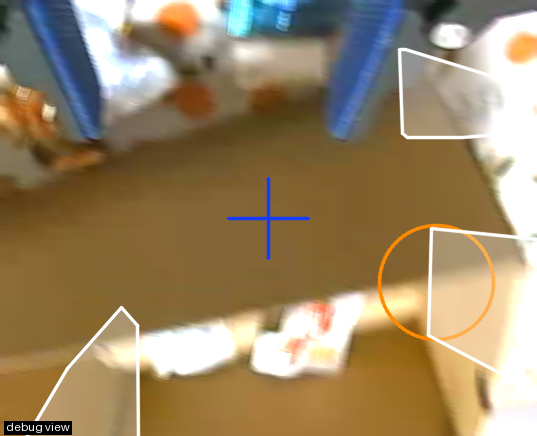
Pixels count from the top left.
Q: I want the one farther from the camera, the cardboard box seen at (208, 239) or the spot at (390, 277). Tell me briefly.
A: The cardboard box seen at (208, 239), I'd say.
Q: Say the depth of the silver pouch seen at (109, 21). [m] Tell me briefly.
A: 0.18 metres, roughly.
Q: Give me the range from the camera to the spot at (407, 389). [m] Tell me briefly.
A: Estimated at 0.34 metres.
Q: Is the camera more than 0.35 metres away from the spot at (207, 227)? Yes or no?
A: no
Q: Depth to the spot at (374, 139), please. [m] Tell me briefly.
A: It's roughly 0.19 metres from the lens.
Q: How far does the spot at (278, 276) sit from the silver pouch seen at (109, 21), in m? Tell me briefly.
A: It comes to 0.12 metres.
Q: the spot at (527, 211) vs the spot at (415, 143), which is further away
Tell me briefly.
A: the spot at (527, 211)
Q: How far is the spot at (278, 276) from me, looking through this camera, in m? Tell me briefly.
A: Looks like 0.15 metres.
